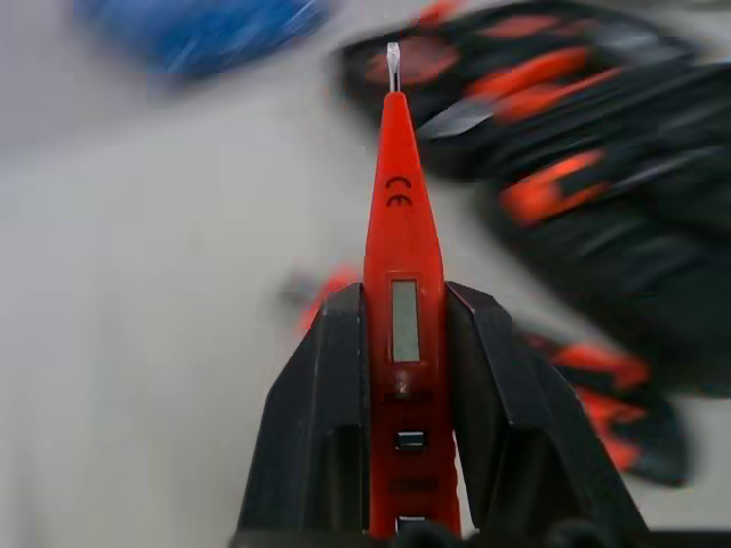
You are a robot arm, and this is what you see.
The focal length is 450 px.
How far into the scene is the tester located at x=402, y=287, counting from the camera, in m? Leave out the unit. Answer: 0.087
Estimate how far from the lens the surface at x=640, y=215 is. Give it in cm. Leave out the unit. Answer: 19.0
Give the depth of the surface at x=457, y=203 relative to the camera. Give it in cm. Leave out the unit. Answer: 21.0
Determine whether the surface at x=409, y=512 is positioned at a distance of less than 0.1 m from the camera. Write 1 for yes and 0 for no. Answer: 1
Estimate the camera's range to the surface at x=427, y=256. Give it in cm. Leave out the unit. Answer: 9.1
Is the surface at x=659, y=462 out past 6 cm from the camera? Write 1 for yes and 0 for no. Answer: 1
